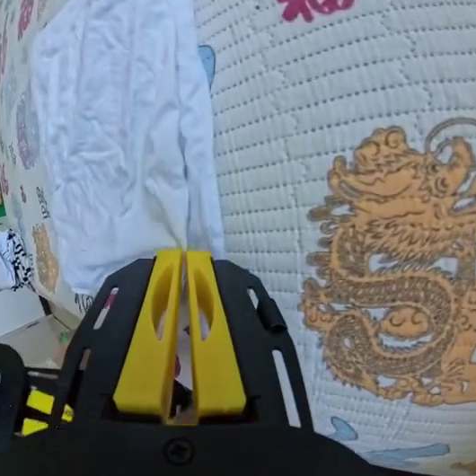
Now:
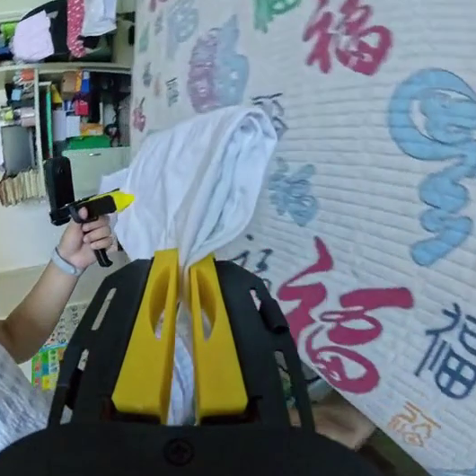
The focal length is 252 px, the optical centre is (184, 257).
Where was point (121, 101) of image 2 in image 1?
hidden
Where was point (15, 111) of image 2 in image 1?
out of view
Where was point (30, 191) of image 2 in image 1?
out of view
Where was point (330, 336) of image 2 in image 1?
hidden
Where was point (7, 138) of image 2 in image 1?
out of view
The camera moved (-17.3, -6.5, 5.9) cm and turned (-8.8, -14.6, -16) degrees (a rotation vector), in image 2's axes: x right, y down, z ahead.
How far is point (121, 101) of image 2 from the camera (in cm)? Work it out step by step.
Match in image 1: hidden, so can't triangulate
Depth by eye: about 216.9 cm
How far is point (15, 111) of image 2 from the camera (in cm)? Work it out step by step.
Match in image 1: out of view, so can't triangulate
Depth by eye: about 172.8 cm
